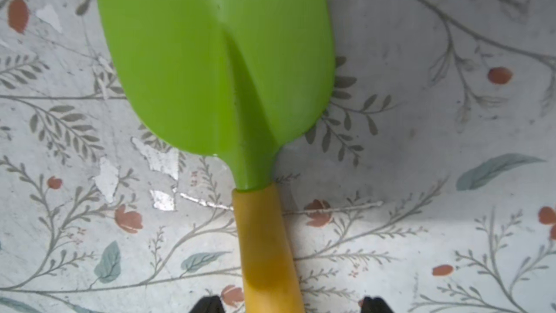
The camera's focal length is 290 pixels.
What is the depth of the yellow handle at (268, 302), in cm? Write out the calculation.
Real size ≈ 2.2 cm
Endpoints: (245, 306), (301, 297)
Apparent size = √((301 - 245)² + (306 - 297)²) = 57 px
Depth = focal length × real size / apparent size = 290 × 2.2 / 57 = 11.2 cm
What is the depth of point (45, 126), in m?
0.115
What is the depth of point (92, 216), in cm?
12.8
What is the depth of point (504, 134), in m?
0.109
